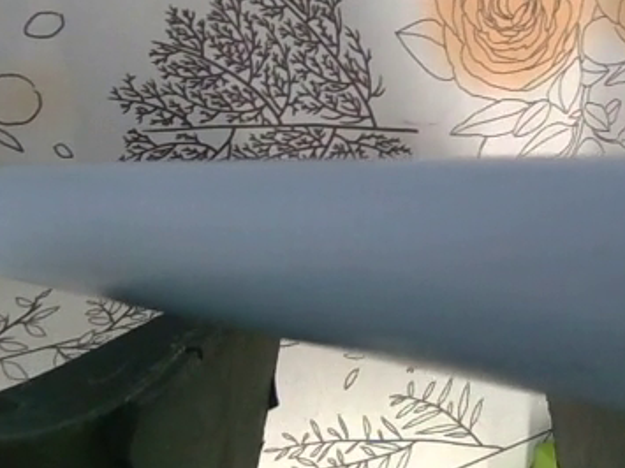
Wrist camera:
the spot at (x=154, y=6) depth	13.4 cm.
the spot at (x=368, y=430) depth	17.5 cm.
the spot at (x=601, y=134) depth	17.0 cm.
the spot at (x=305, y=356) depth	16.5 cm.
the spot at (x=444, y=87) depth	15.5 cm.
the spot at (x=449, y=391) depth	17.9 cm.
